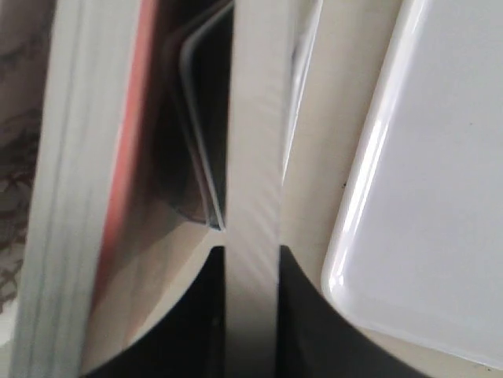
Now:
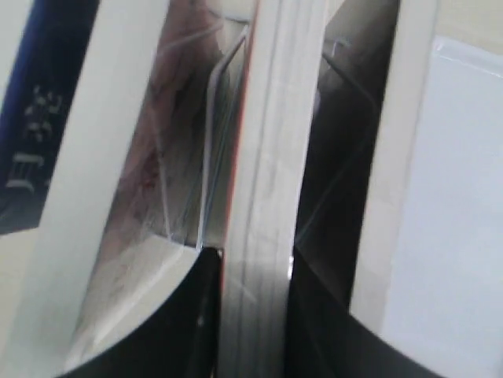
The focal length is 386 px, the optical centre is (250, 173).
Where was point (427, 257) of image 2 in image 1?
[462, 220]
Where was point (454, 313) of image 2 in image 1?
[496, 284]
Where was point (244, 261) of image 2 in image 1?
moved
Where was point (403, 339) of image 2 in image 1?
[431, 313]
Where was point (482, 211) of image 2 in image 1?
out of view
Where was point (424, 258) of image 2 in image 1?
[458, 221]
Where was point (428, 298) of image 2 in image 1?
[463, 268]
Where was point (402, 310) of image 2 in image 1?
[430, 281]
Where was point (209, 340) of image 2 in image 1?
on the gripper
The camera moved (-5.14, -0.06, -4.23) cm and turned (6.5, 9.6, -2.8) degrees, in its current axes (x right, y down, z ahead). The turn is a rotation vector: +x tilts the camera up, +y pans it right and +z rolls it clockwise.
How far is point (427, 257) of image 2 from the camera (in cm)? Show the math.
Match in image 1: (462, 220)
Lens distortion: small
Without the rotation = (462, 220) rotated by (-6.5, -9.6, 2.8) degrees = (384, 269)
Disparity in x = 384 - 427 = -43 px
Pixels from centre = 384 - 250 = 134 px
Depth = (focal length * move right - pixels from centre * move ahead) / disparity = (386 * (-5.14) - 134 * (-4.23)) / (-43) = (-1984.04 - (-566.82)) / (-43) = -1417.22 / (-43) = 33.0 cm
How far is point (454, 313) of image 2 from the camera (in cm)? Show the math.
Match in image 1: (496, 284)
Lens distortion: small
Without the rotation = (496, 284) rotated by (-6.5, -9.6, 2.8) degrees = (414, 331)
Disparity in x = 414 - 454 = -40 px
Pixels from centre = 414 - 250 = 164 px
Depth = (focal length * move right - pixels from centre * move ahead) / disparity = (386 * (-5.14) - 164 * (-4.23)) / (-40) = (-1984.04 - (-693.72)) / (-40) = -1290.32 / (-40) = 32.3 cm
